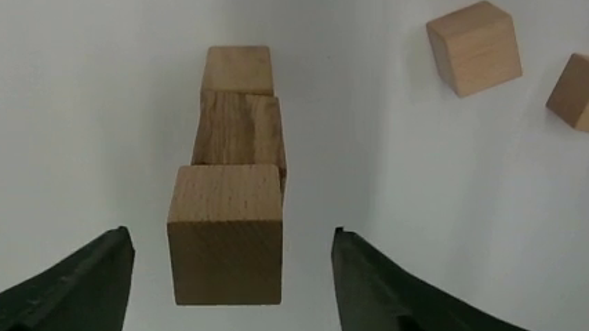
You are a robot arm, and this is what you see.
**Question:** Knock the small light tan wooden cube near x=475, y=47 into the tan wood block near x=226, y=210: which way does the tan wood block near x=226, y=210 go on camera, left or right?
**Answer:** left

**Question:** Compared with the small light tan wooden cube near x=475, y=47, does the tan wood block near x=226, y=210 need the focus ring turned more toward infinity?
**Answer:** no

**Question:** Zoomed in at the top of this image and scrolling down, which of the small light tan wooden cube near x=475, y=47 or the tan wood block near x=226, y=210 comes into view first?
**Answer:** the small light tan wooden cube

